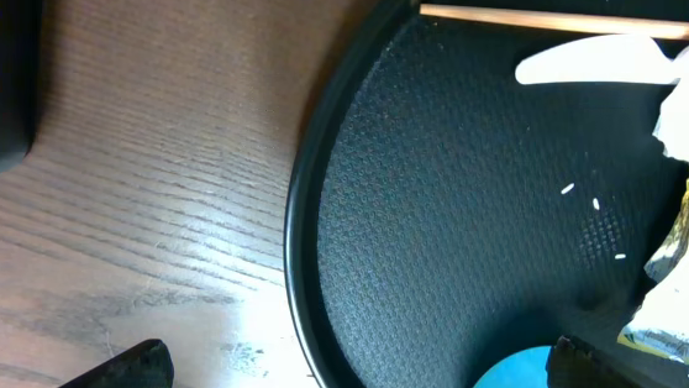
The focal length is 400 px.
How far forward of the tool tip is the round black tray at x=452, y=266, along the tool axis? Round it.
Approx. 12 cm.

left or right for the round black tray
Right.

